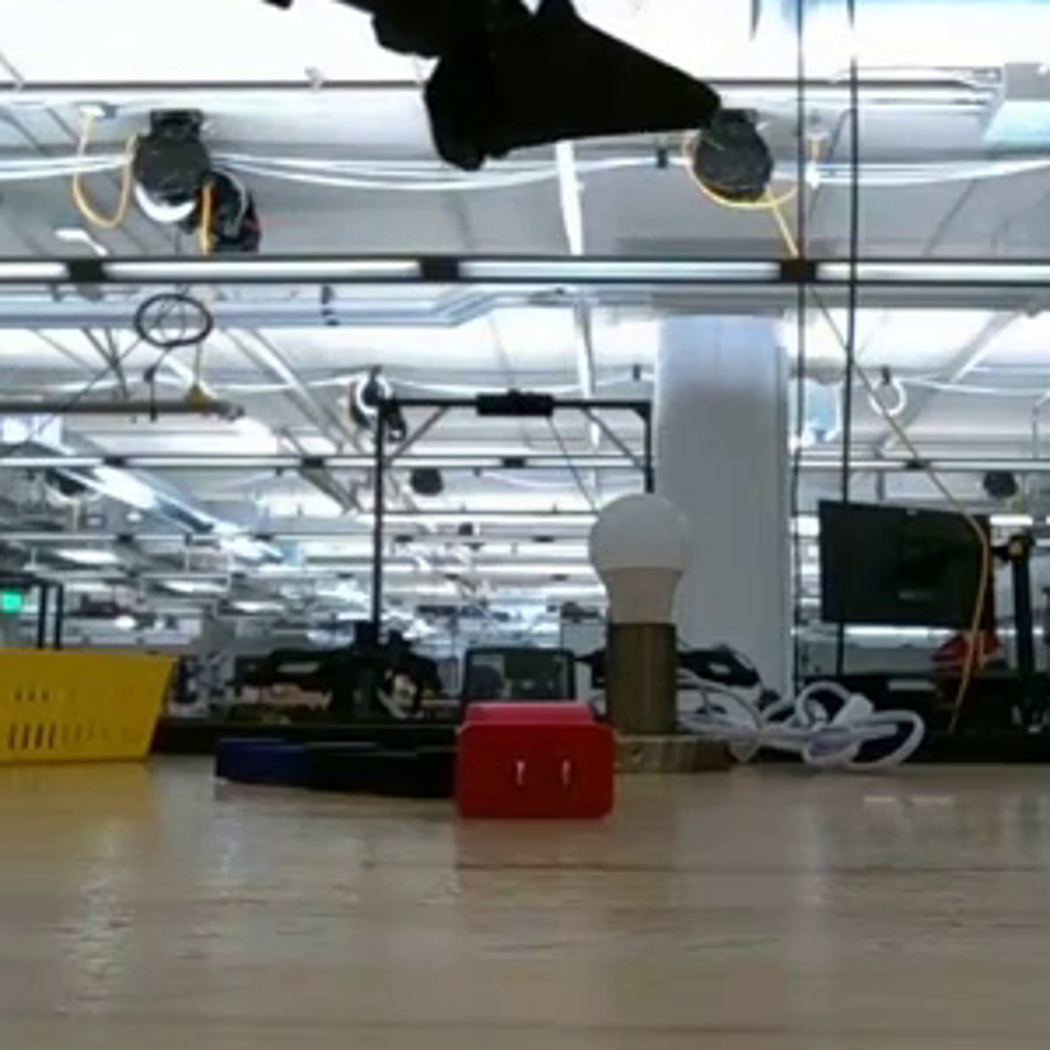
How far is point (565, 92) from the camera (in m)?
0.378
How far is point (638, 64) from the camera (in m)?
0.376
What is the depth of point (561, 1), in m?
0.384
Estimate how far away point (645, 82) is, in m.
0.375
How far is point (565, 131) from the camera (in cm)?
38.4
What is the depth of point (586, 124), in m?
0.379
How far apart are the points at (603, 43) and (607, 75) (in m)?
0.012
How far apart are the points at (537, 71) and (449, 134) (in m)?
0.039
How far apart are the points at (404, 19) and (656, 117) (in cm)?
8.4
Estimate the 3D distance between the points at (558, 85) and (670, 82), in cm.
3.7
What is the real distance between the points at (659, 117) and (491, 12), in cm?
6.3
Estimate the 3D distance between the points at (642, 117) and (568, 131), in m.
0.027
